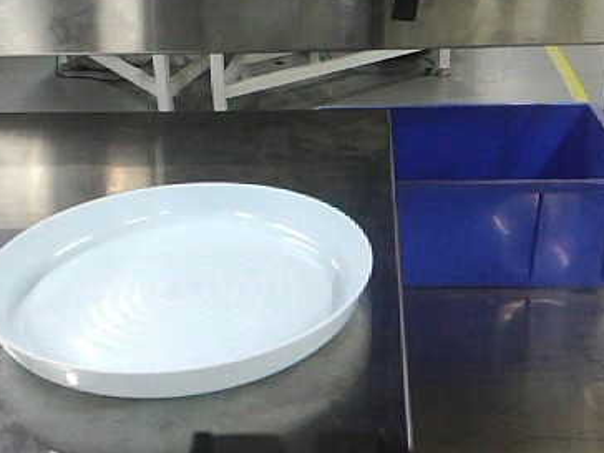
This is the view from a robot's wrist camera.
Query: Distance of pixel (133,350) from the lens? Answer in cm. Roughly is fine.
Result: 36 cm
Query: What's the z-distance of pixel (433,133) from the camera? Answer in cm. Roughly is fine.
Result: 117 cm
Query: How far is pixel (445,274) to pixel (380,259)? Answer in cm. Roughly is fine.
Result: 65 cm
Query: Can you tell if pixel (445,274) is more than 200 cm away from the camera? Return a boolean.
Result: False
Query: Which is at less depth: pixel (467,249) or pixel (5,45)?
Result: Pixel (5,45)
